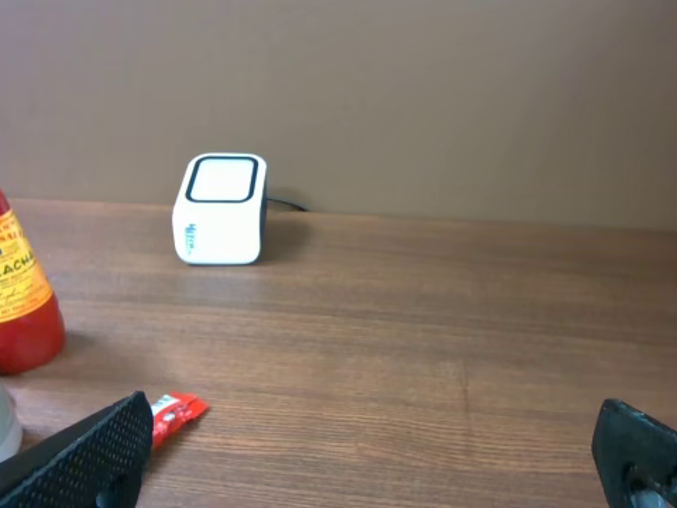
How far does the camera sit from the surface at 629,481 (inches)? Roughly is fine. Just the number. 3
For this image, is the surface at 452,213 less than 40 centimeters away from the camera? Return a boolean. False
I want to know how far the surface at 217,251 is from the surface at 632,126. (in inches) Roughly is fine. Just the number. 20
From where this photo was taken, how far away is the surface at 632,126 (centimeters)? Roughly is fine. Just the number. 54
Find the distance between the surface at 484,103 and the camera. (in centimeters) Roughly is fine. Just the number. 55
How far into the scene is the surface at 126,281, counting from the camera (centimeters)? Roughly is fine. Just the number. 48
